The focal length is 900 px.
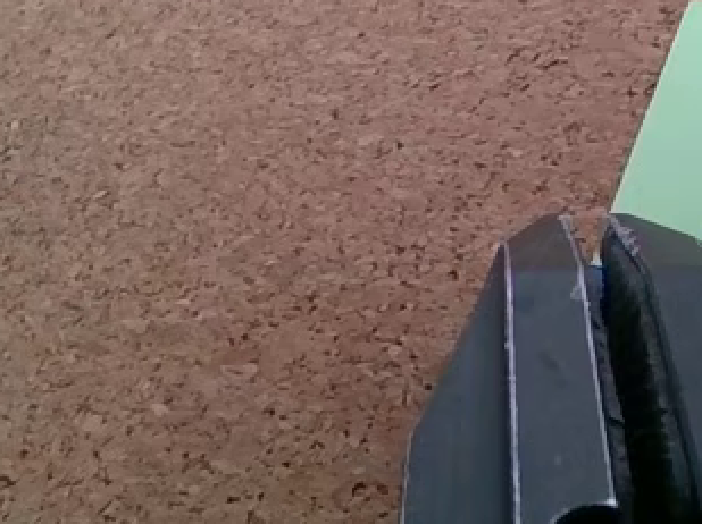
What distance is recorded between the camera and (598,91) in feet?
0.425

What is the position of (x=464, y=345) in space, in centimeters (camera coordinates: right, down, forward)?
(1.0, 0.7, 7.8)

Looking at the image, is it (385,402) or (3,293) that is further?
(3,293)

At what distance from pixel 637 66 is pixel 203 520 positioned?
0.288 feet

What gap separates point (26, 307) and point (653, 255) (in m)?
0.089

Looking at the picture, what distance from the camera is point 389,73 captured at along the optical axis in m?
0.145

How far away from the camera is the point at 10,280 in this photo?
0.137 m

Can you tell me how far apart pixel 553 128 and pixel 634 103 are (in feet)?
0.042

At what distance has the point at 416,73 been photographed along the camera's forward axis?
0.469 feet

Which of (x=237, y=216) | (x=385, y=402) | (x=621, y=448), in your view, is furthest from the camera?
(x=237, y=216)

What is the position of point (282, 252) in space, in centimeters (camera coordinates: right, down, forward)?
(-0.9, -0.1, 12.6)

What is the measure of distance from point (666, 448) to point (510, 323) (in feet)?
0.057

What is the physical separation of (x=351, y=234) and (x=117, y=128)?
0.169 ft

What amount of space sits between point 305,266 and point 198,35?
0.063 metres

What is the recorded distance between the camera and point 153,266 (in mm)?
131

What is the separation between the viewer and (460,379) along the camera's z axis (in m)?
0.073

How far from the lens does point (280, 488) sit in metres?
0.104

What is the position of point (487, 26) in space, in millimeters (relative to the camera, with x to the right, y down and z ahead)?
(23, -39, 146)

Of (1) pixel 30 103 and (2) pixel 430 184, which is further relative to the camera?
(1) pixel 30 103

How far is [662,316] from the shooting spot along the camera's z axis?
0.073m

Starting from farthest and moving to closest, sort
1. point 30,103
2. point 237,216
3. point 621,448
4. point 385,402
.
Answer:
point 30,103 > point 237,216 > point 385,402 > point 621,448

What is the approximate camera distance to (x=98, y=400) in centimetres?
11.9
